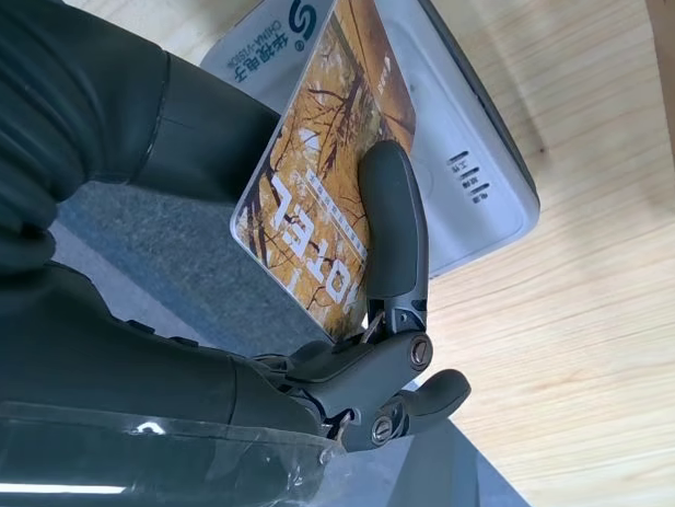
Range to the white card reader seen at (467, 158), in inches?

6.7

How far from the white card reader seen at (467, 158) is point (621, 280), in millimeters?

127

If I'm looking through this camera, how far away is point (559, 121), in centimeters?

18.5

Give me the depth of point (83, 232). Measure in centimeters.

133.2

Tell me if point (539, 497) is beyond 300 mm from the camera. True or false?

True

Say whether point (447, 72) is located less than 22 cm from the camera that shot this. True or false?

True

